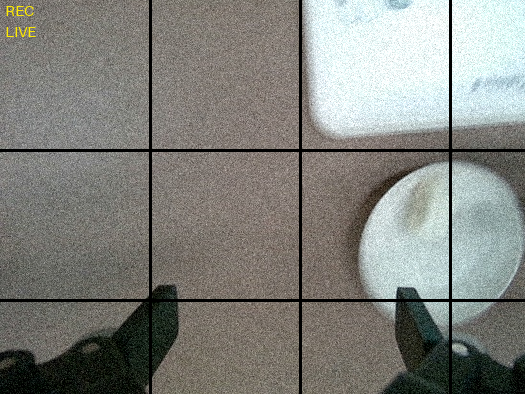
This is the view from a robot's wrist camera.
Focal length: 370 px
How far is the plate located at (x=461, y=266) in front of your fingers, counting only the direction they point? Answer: 0.282 m.
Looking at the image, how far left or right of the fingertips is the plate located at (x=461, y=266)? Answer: Right by 0.195 m.
